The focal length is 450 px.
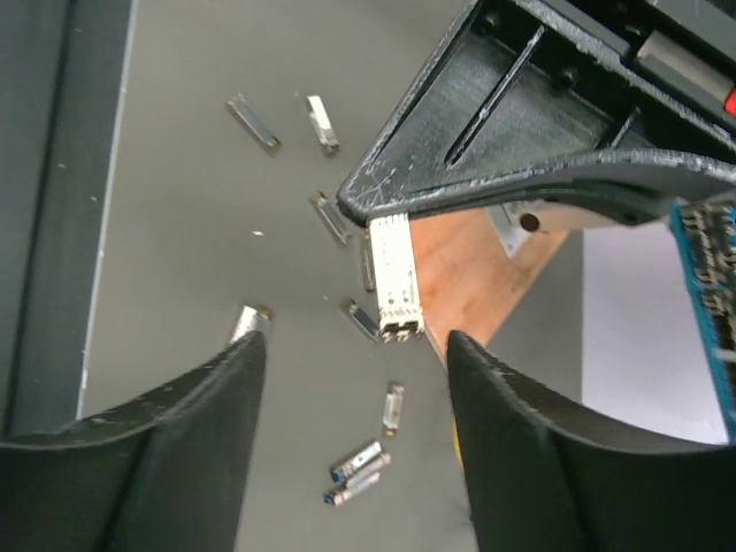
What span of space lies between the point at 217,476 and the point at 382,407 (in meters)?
0.384

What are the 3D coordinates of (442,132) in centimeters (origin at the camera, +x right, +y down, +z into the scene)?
(2.4, -4.7, 14.5)

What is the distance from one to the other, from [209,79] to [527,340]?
50.9 cm

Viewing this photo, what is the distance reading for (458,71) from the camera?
14.5 cm

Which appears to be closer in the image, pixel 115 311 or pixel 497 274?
pixel 115 311

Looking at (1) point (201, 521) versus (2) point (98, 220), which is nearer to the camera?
(1) point (201, 521)

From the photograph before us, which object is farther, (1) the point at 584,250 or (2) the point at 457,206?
(1) the point at 584,250

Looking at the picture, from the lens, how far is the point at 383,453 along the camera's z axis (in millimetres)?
461

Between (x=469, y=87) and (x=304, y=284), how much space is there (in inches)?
11.75

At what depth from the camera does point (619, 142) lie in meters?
0.141

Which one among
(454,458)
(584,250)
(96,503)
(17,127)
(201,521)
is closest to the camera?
(96,503)

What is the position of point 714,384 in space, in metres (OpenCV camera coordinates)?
(0.270, 0.082, 0.347)

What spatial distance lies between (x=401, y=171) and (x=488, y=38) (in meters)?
0.053

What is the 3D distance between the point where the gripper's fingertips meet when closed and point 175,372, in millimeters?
251

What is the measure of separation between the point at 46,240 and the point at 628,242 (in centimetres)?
74.5

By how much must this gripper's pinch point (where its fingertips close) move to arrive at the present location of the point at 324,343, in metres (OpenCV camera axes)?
(-0.037, 0.040, 0.282)

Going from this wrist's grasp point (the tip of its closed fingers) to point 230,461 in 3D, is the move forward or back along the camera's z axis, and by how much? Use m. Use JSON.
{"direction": "back", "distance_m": 0.040}

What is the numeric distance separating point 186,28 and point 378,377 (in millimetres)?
363

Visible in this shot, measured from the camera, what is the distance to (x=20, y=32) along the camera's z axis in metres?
0.295

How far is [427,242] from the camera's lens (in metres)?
0.508

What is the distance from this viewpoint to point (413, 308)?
0.145 meters

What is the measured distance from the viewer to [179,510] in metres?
0.079

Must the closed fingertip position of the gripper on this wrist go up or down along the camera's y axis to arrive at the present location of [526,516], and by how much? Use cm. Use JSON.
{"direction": "down", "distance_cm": 2.2}

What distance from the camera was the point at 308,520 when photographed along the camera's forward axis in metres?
0.411

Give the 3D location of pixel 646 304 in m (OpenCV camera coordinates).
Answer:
(0.421, 0.037, 0.673)

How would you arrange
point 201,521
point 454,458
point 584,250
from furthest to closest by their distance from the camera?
1. point 584,250
2. point 454,458
3. point 201,521

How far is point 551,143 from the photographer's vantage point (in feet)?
0.476
